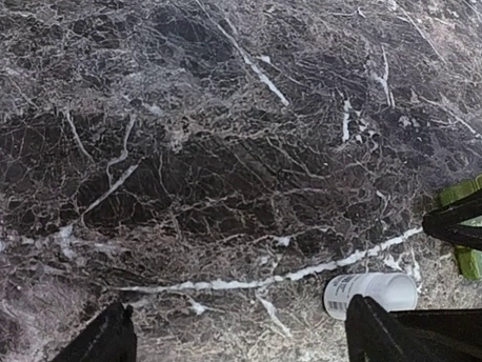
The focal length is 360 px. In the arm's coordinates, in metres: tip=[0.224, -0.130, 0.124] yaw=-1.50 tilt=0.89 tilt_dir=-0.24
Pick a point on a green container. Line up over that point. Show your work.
Green container: at (478, 264)
Spot straight below the gripper: (171, 298)
Error right in the image ≈ 0.251 m
Error up in the image ≈ 0.002 m
Image right, in the arm's axes = (cos(yaw), sin(yaw)) = (cos(-1.50), sin(-1.50)) = (0.071, -0.997)
Image up, in the arm's axes = (-sin(yaw), cos(yaw)) = (0.997, 0.071)
Move = error right × image right + error up × image up = 0.251 × (0.071, -0.997) + 0.002 × (0.997, 0.071) = (0.020, -0.250) m
Target = tip + move = (0.224, -0.130) + (0.020, -0.250) = (0.244, -0.380) m
Length of the move = √(0.020² + (-0.250)²) = 0.251 m
Lined up already (within 0.02 m)? 0.251 ≥ 0.02, so no
